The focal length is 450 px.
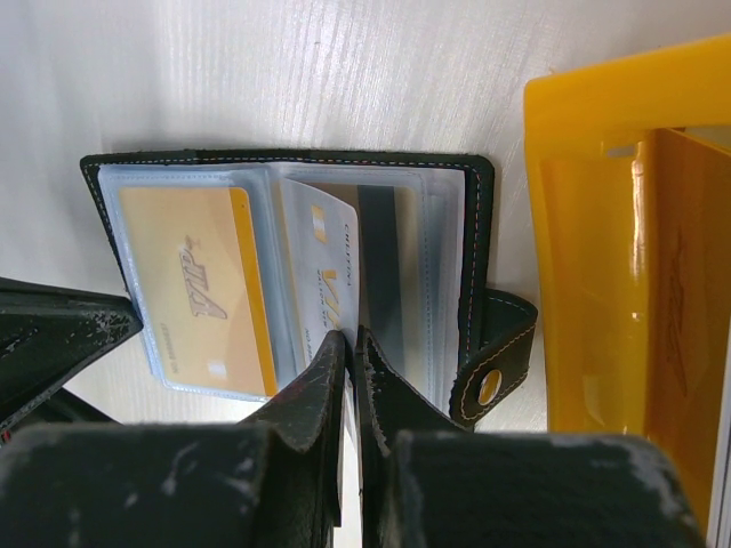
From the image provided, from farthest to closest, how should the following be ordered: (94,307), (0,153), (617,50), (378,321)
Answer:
(0,153)
(94,307)
(378,321)
(617,50)

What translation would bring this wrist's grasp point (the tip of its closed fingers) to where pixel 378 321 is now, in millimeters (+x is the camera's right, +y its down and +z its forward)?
(8, -5, 5)

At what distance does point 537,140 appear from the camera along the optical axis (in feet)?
0.286

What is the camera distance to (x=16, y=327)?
0.164 meters

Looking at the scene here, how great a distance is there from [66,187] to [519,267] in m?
0.202

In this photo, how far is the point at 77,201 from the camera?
0.206 meters

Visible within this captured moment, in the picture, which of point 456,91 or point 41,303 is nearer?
point 456,91

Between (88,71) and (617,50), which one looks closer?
(617,50)

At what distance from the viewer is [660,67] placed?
0.207 ft

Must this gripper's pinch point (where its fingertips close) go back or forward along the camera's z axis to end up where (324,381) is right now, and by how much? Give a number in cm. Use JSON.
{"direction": "back", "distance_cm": 5.1}

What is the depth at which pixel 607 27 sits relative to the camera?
101 mm

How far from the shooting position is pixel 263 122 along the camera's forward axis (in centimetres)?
14.9

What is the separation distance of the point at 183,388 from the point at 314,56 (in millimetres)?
152

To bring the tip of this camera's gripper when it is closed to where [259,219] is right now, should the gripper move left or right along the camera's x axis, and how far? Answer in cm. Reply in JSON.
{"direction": "left", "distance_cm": 3.2}

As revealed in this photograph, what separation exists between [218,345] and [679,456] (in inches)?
6.09

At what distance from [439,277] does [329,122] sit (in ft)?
0.195

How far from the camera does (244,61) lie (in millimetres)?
143

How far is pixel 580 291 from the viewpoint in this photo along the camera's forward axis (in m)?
0.091

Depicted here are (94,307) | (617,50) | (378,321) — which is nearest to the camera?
(617,50)

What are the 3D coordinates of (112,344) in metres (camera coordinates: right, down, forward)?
(-0.106, 0.028, 0.186)

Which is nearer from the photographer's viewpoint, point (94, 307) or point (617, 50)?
point (617, 50)

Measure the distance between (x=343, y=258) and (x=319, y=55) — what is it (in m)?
0.061

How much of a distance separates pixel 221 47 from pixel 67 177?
0.361ft

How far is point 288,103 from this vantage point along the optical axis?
14.2 cm

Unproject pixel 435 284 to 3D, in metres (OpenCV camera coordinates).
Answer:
(0.022, 0.002, 0.143)

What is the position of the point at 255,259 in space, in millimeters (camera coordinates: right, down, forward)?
(-39, -6, 160)

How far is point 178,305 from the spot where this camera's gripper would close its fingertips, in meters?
0.078
